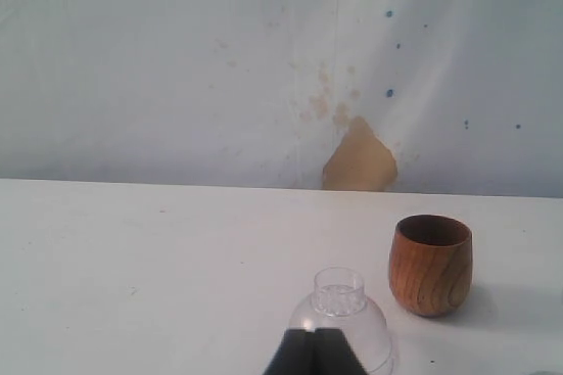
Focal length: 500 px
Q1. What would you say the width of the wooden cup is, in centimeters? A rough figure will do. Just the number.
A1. 7

